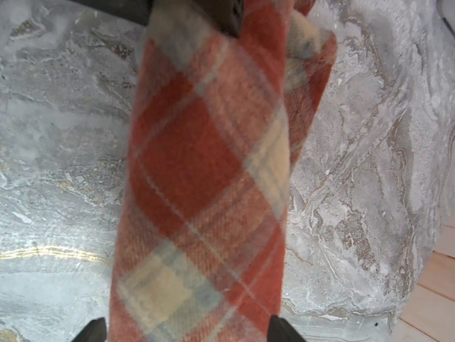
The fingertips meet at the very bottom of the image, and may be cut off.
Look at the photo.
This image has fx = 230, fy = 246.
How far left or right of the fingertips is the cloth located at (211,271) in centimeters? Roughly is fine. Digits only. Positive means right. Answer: +1
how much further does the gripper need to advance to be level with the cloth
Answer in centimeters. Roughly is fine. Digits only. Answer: 3
